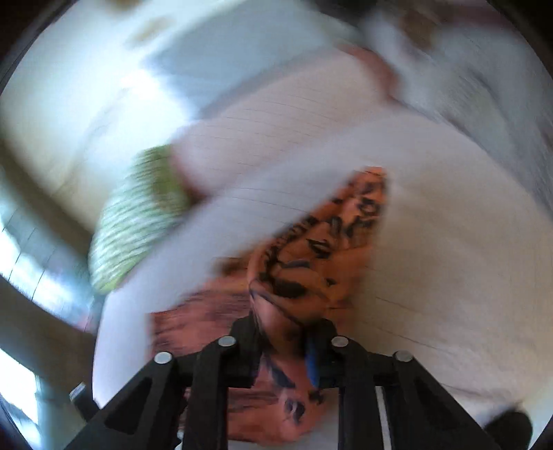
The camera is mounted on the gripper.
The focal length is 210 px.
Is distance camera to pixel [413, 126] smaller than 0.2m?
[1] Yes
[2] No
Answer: [2]
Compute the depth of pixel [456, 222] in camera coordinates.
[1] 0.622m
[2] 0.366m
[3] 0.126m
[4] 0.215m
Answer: [4]
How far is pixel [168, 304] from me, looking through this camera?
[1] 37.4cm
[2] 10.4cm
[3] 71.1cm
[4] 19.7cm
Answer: [1]
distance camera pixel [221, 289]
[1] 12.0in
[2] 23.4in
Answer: [1]
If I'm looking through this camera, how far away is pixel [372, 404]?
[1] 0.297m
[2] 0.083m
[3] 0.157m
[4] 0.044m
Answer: [4]
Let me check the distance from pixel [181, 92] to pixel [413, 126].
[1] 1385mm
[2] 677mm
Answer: [2]
